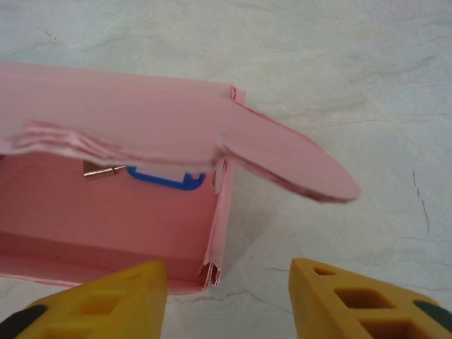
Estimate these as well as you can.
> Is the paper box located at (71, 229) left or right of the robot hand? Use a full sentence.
The side of the gripper that the paper box is on is the left.
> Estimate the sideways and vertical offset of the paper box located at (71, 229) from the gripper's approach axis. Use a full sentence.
Aligning the claw with the paper box located at (71, 229) in the gripper frame takes 8.7 centimeters left and 2.6 centimeters down.
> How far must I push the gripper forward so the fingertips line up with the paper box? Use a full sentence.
The remaining forward travel before the fingers are even with the paper box is 5.7 centimeters.
